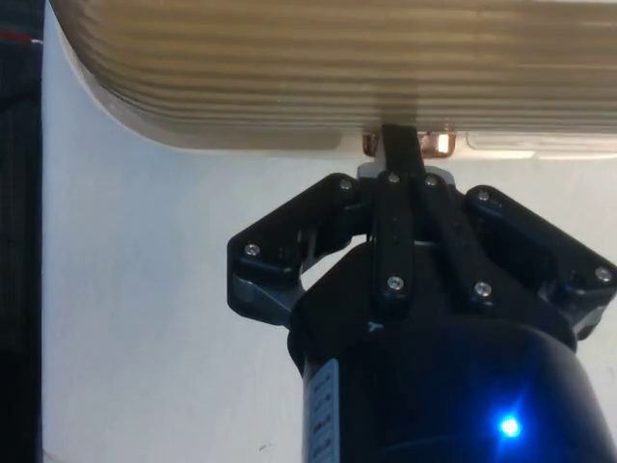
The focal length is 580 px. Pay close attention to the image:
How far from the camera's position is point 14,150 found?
1154 mm

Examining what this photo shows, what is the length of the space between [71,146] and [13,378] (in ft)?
3.56

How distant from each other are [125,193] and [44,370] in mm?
200

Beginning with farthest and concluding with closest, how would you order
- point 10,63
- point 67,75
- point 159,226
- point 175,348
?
point 10,63
point 175,348
point 159,226
point 67,75

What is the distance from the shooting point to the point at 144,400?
0.57 m

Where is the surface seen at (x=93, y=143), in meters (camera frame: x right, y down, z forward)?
(-0.175, -0.080, 0.477)

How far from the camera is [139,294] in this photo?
52.7cm

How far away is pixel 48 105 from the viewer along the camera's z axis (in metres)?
0.47

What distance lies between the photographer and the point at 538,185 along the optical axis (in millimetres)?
484

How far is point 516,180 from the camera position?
48.2 cm

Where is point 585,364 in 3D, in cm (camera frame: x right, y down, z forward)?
(25.9, 11.5, 55.6)

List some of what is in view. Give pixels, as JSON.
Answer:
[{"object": "small copper-coloured handle", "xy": [442, 144]}]

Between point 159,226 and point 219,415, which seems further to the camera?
point 219,415

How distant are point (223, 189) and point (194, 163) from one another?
0.103 feet

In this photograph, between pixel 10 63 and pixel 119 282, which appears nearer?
pixel 119 282

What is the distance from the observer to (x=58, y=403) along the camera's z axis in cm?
57.5

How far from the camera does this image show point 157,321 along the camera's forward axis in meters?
0.54

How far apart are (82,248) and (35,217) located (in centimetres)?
78.3
